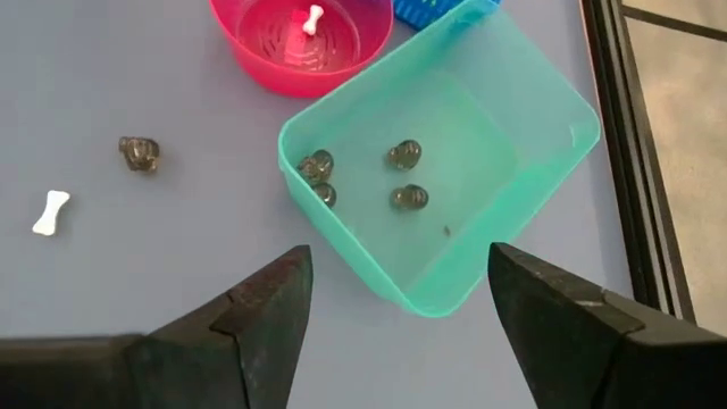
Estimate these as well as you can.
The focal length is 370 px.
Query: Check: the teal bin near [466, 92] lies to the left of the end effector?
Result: No.
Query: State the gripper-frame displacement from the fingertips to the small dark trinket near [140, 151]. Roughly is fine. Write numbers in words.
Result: Left one hundred forty-one millimetres, up nine millimetres and forward one hundred fourteen millimetres.
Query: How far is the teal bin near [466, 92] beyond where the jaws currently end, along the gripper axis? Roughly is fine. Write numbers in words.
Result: Two hundred eighteen millimetres.
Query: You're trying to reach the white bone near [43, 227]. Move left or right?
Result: Left.
